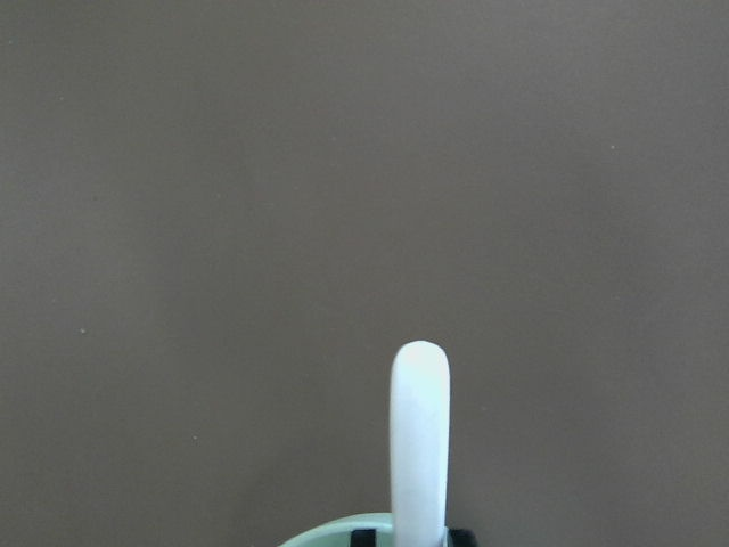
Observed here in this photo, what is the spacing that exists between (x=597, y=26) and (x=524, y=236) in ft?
0.324

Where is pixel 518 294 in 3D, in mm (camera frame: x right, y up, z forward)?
(69, -10, 238)

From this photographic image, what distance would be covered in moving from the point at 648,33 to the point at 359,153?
5.47 inches

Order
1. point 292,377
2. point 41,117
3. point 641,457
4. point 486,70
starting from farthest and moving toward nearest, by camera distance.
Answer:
1. point 41,117
2. point 292,377
3. point 486,70
4. point 641,457

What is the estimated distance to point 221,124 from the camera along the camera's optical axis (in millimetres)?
293

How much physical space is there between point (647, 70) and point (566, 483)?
182 mm

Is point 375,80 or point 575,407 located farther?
point 375,80

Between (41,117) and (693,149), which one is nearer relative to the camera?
(693,149)

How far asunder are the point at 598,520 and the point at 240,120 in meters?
0.260

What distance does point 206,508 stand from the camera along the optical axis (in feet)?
0.918

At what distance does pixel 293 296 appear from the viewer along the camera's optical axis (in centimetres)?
27.2

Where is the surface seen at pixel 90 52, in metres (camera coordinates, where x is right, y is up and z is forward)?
(-0.171, 0.136, 0.326)

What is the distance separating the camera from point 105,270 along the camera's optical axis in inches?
12.27

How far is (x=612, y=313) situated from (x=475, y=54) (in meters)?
0.135

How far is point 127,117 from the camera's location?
0.314 m

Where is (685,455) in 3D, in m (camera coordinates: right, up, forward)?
(0.130, -0.075, 0.213)

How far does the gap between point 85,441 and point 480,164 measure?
27.1cm

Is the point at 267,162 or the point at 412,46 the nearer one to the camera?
the point at 412,46

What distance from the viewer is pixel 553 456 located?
0.229 metres

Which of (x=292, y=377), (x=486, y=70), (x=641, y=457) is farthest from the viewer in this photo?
(x=292, y=377)

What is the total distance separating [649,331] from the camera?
0.724 feet

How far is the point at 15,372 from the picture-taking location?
0.329 m

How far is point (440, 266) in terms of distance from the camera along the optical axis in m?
0.250
